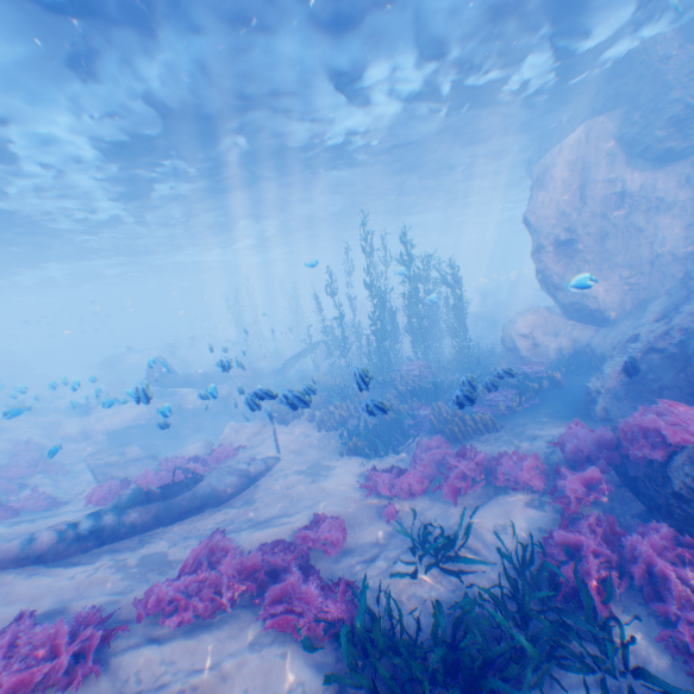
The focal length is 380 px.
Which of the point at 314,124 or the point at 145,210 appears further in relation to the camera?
the point at 145,210

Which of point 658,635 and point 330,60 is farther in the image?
point 330,60

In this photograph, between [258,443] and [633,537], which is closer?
[633,537]

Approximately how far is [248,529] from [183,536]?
1433mm

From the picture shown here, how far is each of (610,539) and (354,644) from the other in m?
4.26

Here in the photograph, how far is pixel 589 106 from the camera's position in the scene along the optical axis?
1707 centimetres

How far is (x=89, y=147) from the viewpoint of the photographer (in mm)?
15804

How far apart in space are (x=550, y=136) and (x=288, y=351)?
28406 mm

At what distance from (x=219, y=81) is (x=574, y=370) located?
15.5 meters

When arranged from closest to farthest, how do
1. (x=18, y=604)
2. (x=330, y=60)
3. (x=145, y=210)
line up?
(x=18, y=604) < (x=330, y=60) < (x=145, y=210)

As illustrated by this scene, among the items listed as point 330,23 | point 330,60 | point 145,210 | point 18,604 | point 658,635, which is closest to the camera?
point 658,635

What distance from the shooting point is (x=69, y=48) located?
1045cm

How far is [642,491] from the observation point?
661 centimetres

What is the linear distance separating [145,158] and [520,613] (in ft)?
68.6

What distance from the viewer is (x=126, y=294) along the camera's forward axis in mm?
71053

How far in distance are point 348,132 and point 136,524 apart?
17.7 m

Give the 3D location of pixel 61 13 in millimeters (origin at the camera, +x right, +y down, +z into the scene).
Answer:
(-6803, -7945, 9345)

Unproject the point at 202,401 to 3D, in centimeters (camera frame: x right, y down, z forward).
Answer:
(-893, 342, 2387)

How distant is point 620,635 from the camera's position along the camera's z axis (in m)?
4.48

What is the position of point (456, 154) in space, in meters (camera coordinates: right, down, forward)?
(6.75, -11.85, 23.40)

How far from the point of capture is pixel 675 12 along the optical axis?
867 centimetres

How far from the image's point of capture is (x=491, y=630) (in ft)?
17.8

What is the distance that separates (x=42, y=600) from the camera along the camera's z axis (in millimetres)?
6378
